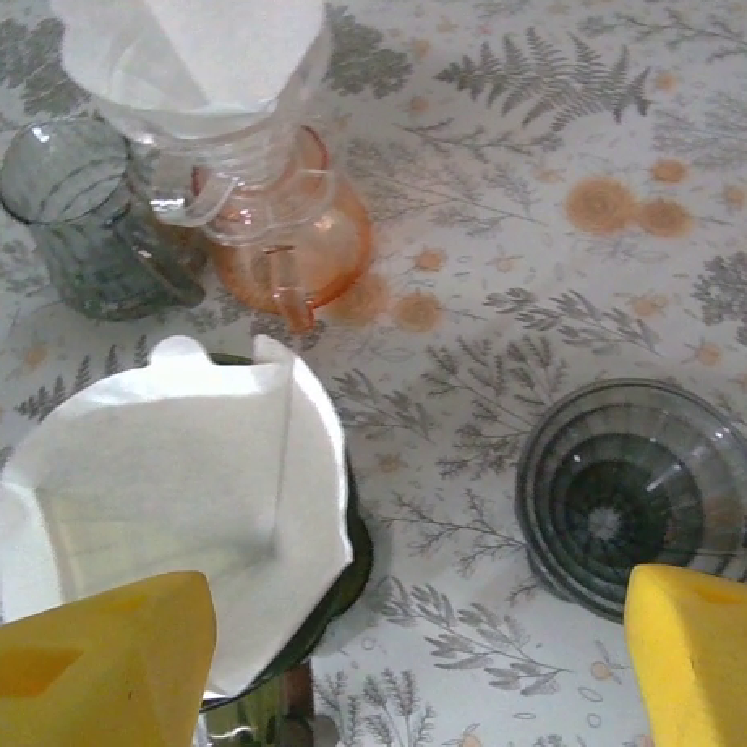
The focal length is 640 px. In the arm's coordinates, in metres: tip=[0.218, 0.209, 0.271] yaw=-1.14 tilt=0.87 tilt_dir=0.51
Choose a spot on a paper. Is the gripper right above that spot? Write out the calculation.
Paper: pixel (185, 462)
Spot straight below the gripper: (460, 634)
Offset right in the image ≈ -0.086 m
Offset up in the image ≈ 0.052 m
Image right, in the arm's axes = (cos(yaw), sin(yaw)) = (cos(-1.14), sin(-1.14)) = (0.418, -0.909)
Image up, in the arm's axes = (-sin(yaw), cos(yaw)) = (0.909, 0.418)
Move = offset right × image right + offset up × image up = -0.086 × (0.418, -0.909) + 0.052 × (0.909, 0.418) = (0.011, 0.100) m
Goal = tip + move = (0.218, 0.209) + (0.011, 0.100) = (0.229, 0.309) m
Distance to move = √(0.011² + 0.100²) = 0.101 m
Lined up (within 0.02 m)? 0.101 ≥ 0.02, so no
